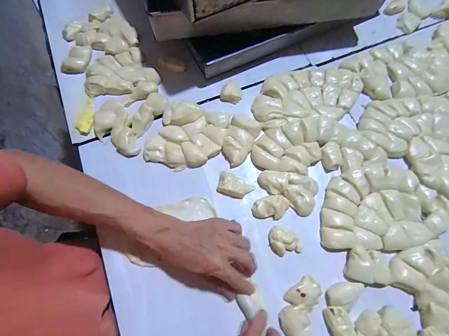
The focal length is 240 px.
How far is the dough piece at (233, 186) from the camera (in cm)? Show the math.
Opposite edges: (219, 174), (254, 189)
Actual size ≈ 6.4 cm
Size in the image = √((254 - 219)² + (189 - 174)²) = 38 px
Depth = focal length · actual size / size in the image = 240 · 6.4 / 38 = 40.4 cm
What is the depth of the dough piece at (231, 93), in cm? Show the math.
Opposite edges: (234, 79), (234, 104)
Actual size ≈ 4.7 cm
Size in the image = 104 - 79 = 25 px
Depth = focal length · actual size / size in the image = 240 · 4.7 / 25 = 45.1 cm
